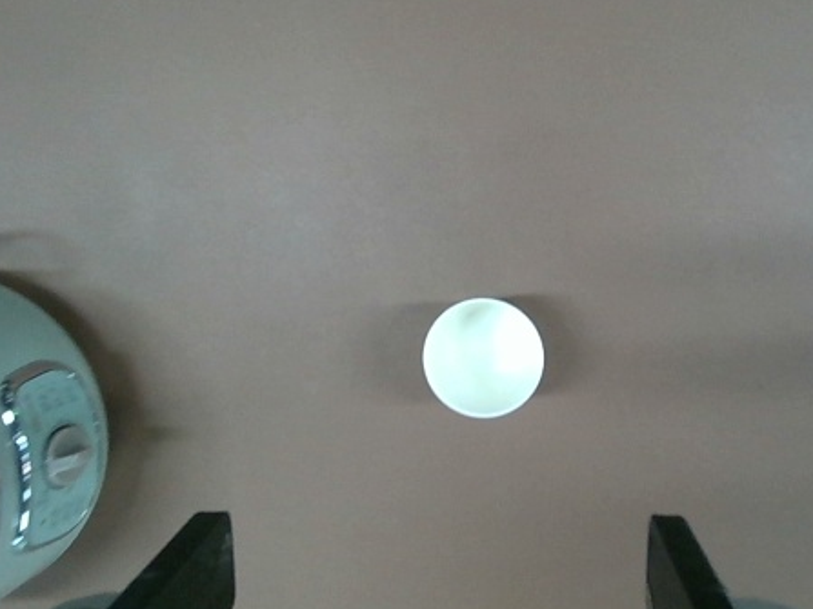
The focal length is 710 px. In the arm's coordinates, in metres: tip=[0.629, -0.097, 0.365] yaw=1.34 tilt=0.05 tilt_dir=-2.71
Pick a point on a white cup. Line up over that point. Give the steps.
White cup: pixel (484, 346)
Spot straight below the gripper: (485, 354)
Gap right in the picture ≈ 0.000 m
Gap up in the picture ≈ 0.006 m
Picture right, in the arm's axes = (cos(yaw), sin(yaw)) = (cos(1.34), sin(1.34)) = (0.229, 0.973)
Picture up, in the arm's axes = (-sin(yaw), cos(yaw)) = (-0.973, 0.229)
Move = gap right × picture right + gap up × picture up = 0.000 × (0.229, 0.973) + 0.006 × (-0.973, 0.229) = (-0.006, 0.001) m
New position = tip + move = (0.629, -0.097) + (-0.006, 0.001) = (0.623, -0.096) m
Distance to move = √((-0.006)² + 0.001²) = 0.006 m
Lined up before the move (within 0.02 m)? 0.006 < 0.02, so yes
